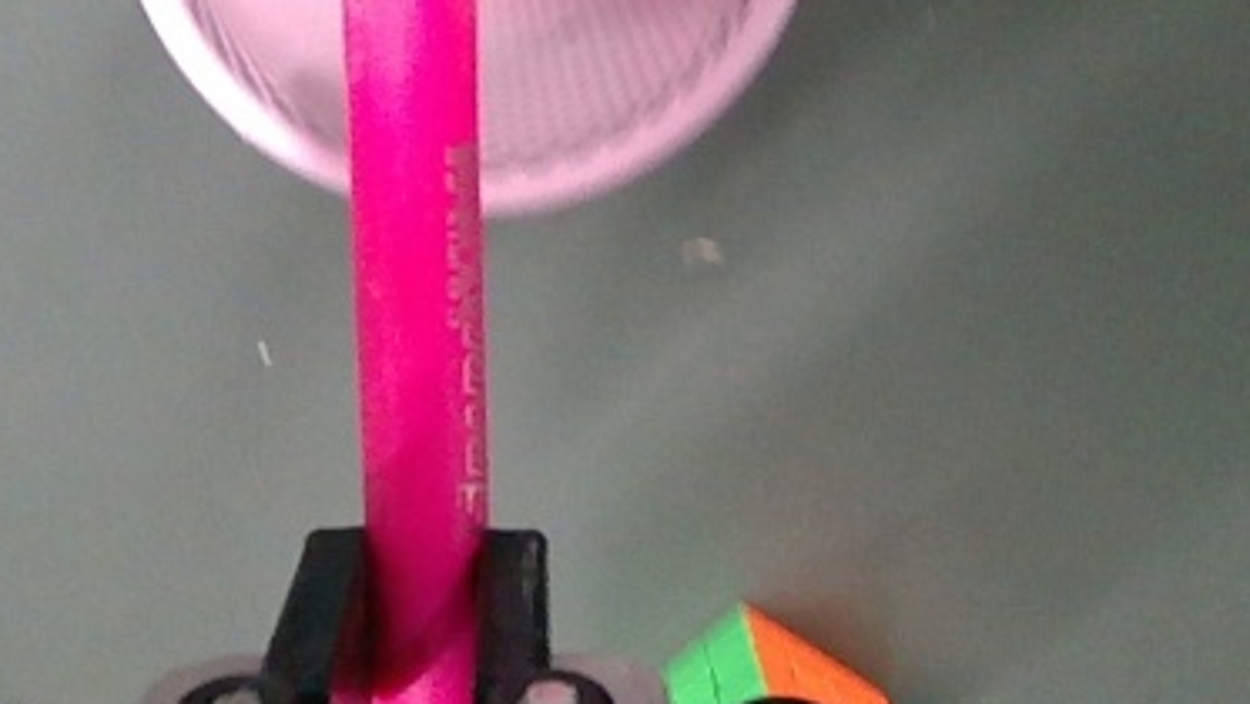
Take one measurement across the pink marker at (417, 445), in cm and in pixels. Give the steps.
Actual span ≈ 1.4 cm
Opposite edges: (362, 447), (483, 443)
Apparent span = √((483 − 362)² + (447 − 443)²) = 121 px
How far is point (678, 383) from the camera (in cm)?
31.3
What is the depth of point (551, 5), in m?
0.23
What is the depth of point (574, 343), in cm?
30.6
